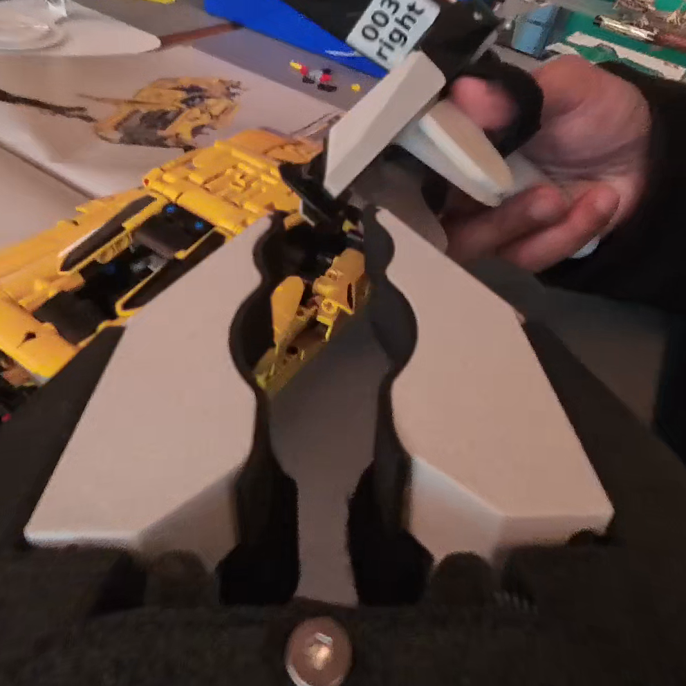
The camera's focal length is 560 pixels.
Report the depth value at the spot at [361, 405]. 26.2 cm
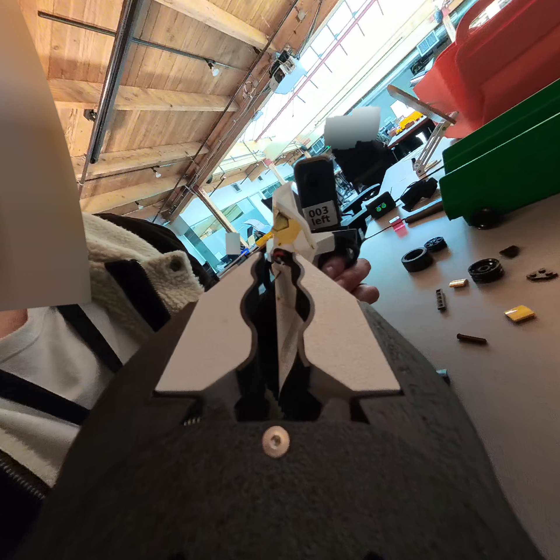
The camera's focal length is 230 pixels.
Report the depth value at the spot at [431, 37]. 453.7 cm
